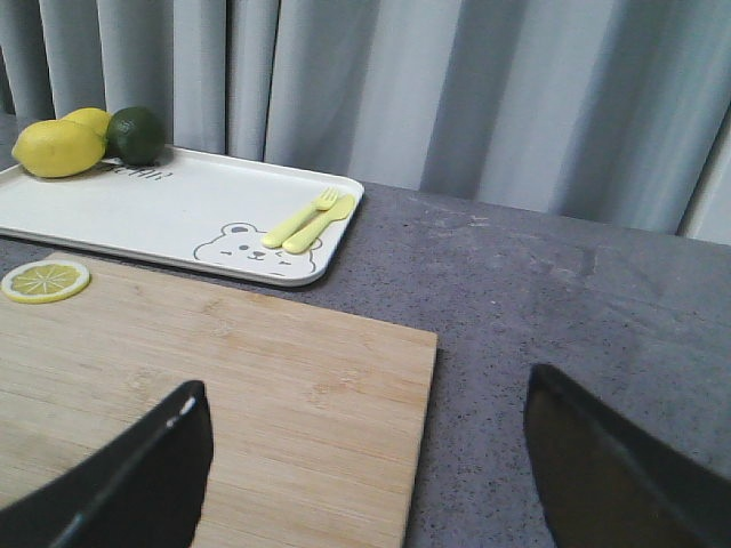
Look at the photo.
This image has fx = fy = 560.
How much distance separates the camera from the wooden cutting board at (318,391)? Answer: 36.0 centimetres
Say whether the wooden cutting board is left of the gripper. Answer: Yes
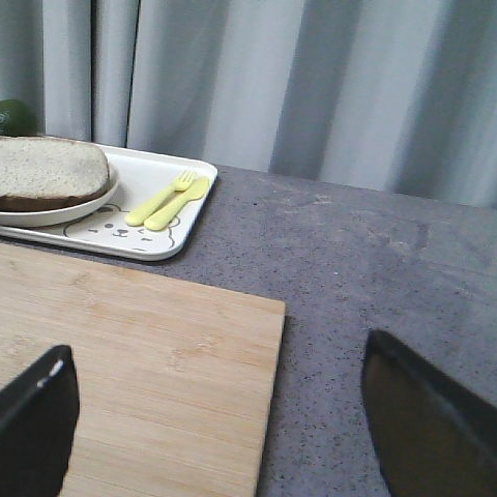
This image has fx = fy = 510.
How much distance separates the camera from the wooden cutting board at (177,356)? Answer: 35.8 centimetres
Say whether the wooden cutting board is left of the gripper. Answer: Yes
